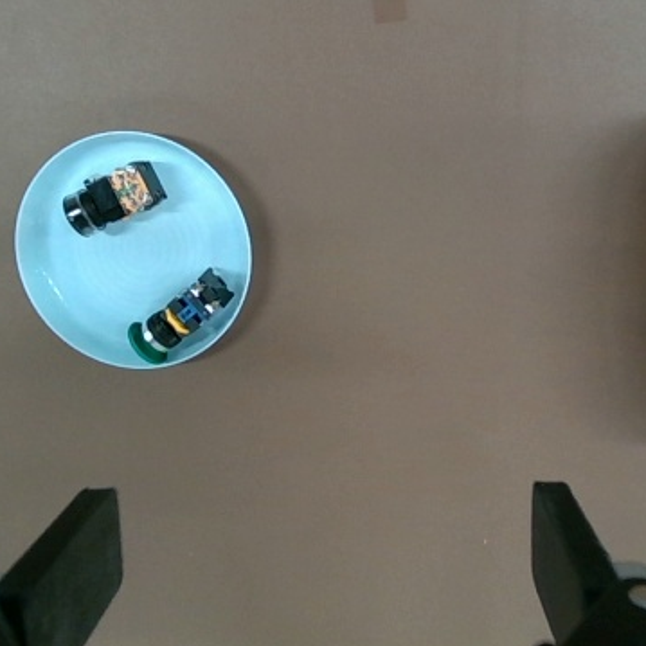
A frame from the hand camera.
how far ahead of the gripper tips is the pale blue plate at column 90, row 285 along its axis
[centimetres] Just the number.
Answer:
39.0
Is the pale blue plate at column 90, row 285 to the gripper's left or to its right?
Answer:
left
